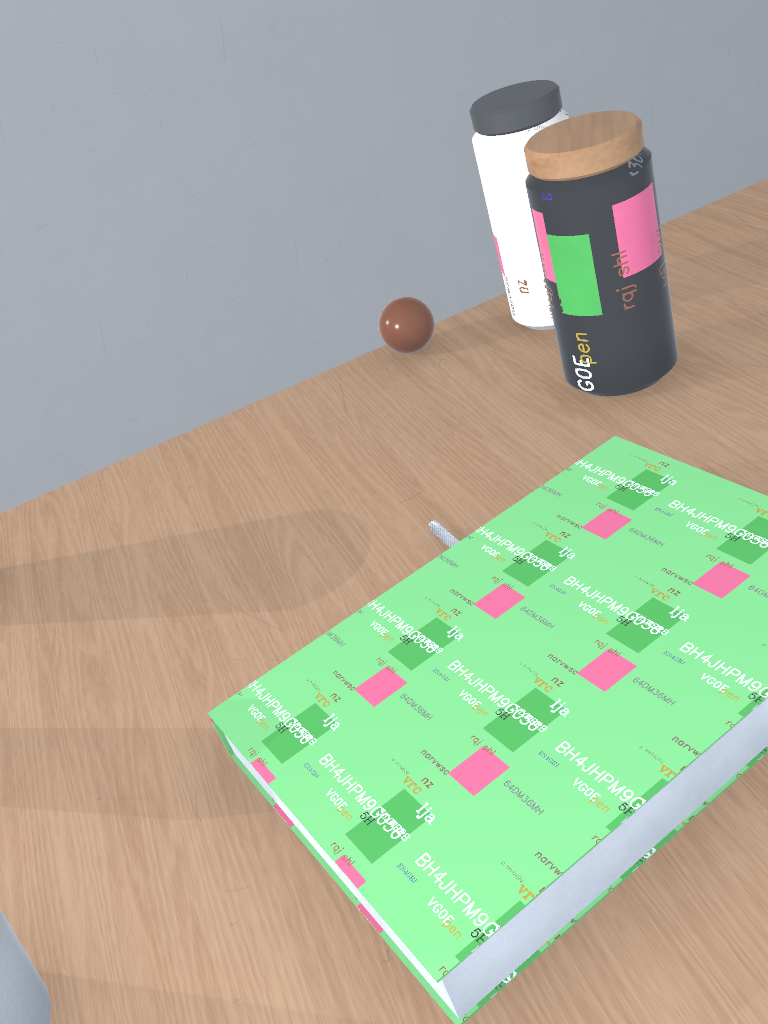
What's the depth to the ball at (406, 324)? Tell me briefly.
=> Around 709 mm.
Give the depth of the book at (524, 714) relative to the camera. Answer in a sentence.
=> Its depth is about 394 mm.
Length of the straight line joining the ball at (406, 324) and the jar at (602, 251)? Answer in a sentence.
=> That's roughly 185 mm.
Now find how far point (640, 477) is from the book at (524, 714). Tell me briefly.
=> Close to 154 mm.
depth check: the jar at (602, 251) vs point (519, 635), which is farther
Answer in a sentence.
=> The jar at (602, 251) is more distant.
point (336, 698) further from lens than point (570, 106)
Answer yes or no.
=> no
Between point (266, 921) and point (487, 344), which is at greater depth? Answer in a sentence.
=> Point (487, 344) is deeper.
